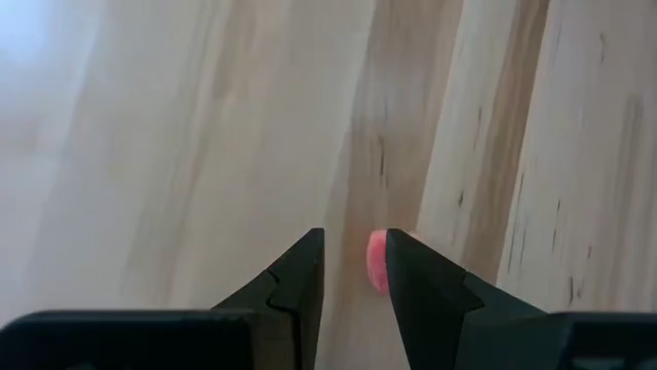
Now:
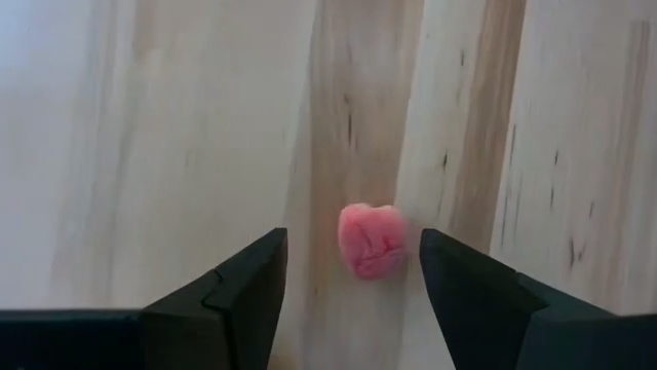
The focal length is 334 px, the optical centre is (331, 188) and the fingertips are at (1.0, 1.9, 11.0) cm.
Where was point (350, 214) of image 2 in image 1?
[379, 237]
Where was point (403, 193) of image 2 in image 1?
[424, 223]
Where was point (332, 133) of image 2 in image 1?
[366, 167]
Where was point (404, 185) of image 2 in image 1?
[425, 217]
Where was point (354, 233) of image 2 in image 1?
[380, 254]
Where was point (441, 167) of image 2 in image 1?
[458, 204]
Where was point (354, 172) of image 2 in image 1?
[383, 202]
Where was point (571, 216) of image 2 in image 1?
[571, 257]
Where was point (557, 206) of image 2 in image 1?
[559, 246]
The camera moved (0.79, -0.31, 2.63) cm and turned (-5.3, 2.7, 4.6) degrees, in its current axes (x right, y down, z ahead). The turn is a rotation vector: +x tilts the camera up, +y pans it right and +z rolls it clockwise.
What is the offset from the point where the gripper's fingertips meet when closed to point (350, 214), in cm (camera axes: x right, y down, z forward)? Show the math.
Same point in image 1: (379, 237)
Lens distortion: small
With the camera's turn undone = (379, 237) rotated by (5.3, -2.7, -4.6) degrees = (365, 202)
Shift in x = 365 - 350 = 15 px
Pixels from centre = 365 - 331 = 34 px
Depth = (focal length * move right - pixels from centre * move ahead) / shift = (334 * 0.79 - 34 * 2.63) / 15 = (263.86 - 89.42) / 15 = 174.44 / 15 = 11.6 cm
Right of the camera = (x - centre x) * depth / focal length = (350 - 331) * 11.6 / 334 = 0.7 cm
Down from the camera = (y - centre y) * depth / focal length = (214 - 188) * 11.6 / 334 = 0.9 cm
From the fingertips = (right, down, depth) - fingertips = (0.7, 0.9, 11.6) - (1.0, 1.9, 11.0) = (-0.3, -1.0, 0.6) cm
If I closed now, would that point be between the fingertips? maybe
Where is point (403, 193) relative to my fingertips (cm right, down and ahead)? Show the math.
Same point in image 1: (424, 223)
Lens distortion: small
With the camera's turn undone = (424, 223) rotated by (5.3, -2.7, -4.6) degrees = (408, 185)
Shift in y = 185 - 193 = -8 px, too small to triangulate
Depth ~ 13.7 cm
Right of the camera = (x - centre x) * depth / focal length = (403 - 331) * 13.7 / 334 = 3.0 cm
Down from the camera = (y - centre y) * depth / focal length = (193 - 188) * 13.7 / 334 = 0.2 cm
From the fingertips = (right, down, depth) - fingertips = (3.0, 0.2, 13.7) - (1.0, 1.9, 11.0) = (2.0, -1.7, 2.7) cm
If I closed now, would that point be between the fingertips? no
